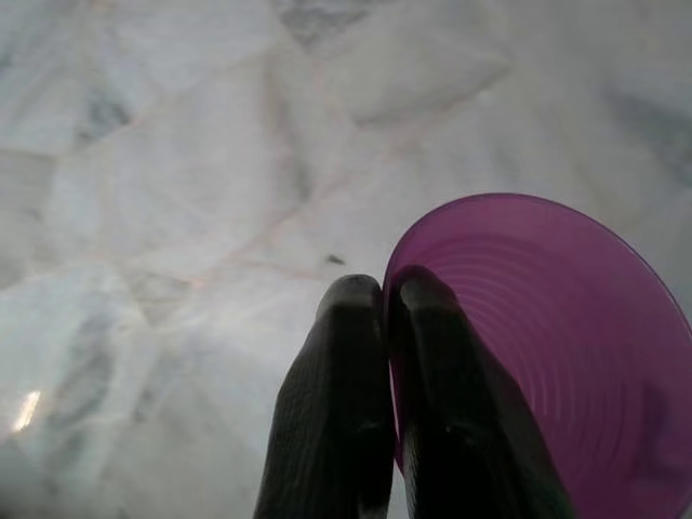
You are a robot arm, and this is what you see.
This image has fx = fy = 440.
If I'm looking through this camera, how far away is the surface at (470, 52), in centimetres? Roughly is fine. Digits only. 76
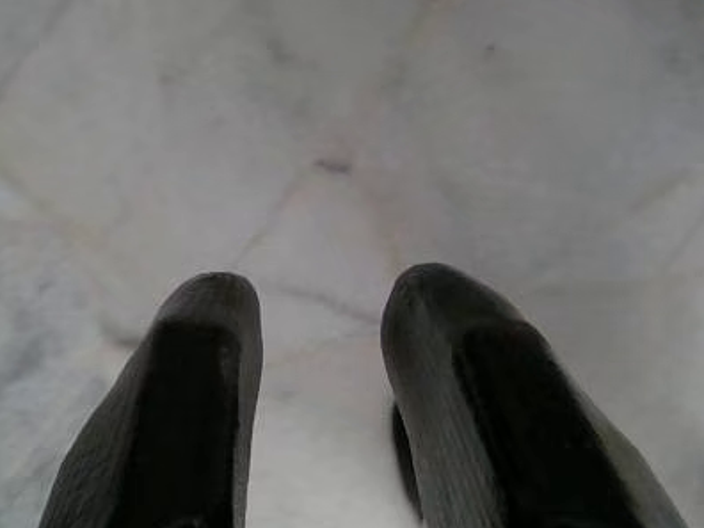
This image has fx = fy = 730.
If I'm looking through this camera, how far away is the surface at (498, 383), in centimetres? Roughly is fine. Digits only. 7
